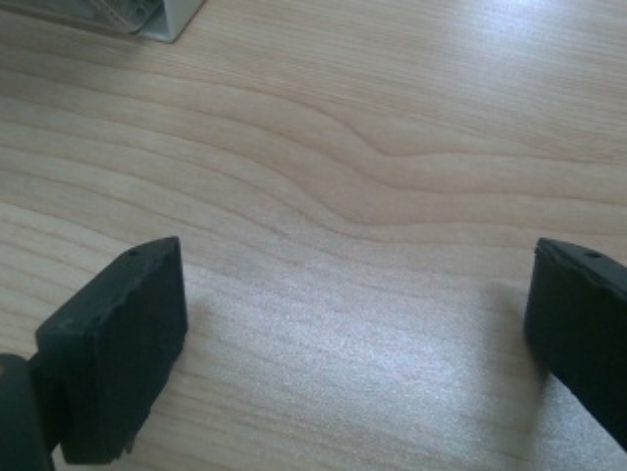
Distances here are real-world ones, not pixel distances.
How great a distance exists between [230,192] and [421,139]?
5.9 cm

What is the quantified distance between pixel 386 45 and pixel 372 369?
110 mm

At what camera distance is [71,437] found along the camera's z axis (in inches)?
2.43

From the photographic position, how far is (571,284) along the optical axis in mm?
76

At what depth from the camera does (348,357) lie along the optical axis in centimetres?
10.1

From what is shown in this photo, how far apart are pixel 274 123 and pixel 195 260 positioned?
49 mm

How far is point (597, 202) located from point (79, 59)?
0.554ft

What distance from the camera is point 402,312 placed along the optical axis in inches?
4.17

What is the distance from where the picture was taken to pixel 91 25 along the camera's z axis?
0.16 meters

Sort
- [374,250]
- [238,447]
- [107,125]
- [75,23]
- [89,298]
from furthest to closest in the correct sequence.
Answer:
1. [75,23]
2. [107,125]
3. [374,250]
4. [238,447]
5. [89,298]

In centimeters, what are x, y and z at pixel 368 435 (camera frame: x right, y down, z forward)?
(1.2, 4.3, 9.3)

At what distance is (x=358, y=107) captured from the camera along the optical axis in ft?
0.45

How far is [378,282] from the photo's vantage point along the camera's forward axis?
0.359 ft

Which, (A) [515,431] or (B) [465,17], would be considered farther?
(B) [465,17]

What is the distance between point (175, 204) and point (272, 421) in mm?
62

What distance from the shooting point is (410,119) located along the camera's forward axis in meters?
0.14

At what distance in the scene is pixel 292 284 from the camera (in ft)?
0.36

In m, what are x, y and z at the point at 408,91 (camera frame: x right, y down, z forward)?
(0.031, -0.046, 0.140)

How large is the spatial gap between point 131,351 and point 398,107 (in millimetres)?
106

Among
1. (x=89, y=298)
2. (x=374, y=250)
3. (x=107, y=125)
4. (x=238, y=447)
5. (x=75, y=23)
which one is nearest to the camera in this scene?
(x=89, y=298)

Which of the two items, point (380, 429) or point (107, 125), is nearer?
point (380, 429)

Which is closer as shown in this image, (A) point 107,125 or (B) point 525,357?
(B) point 525,357

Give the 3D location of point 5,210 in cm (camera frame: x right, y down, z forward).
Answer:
(-8.5, -0.7, 12.0)
